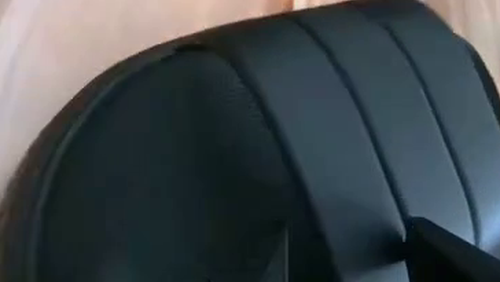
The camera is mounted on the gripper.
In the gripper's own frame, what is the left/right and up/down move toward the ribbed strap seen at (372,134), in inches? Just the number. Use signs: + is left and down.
(-0.2, -0.9)
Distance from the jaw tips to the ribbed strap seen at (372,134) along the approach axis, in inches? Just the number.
0.4
